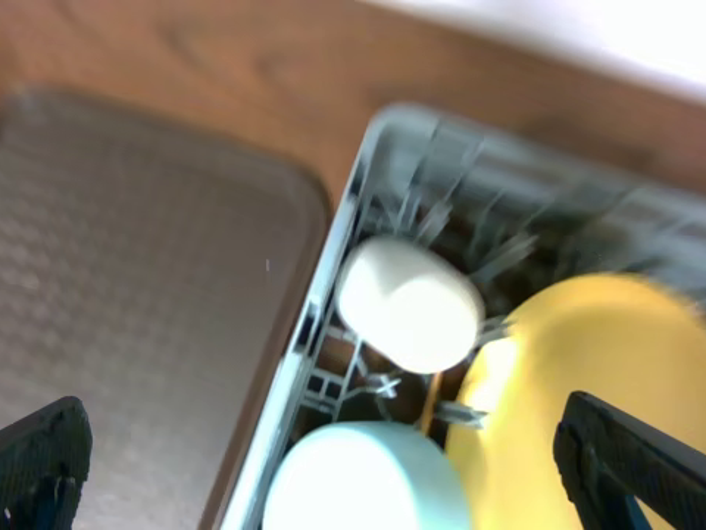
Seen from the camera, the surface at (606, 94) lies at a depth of 434 mm.
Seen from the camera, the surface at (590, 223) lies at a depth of 343 mm.
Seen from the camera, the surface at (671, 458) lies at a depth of 71 mm.
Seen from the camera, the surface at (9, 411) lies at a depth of 326 mm.
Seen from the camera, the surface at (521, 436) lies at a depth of 303 mm.
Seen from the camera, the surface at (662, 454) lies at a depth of 72 mm.
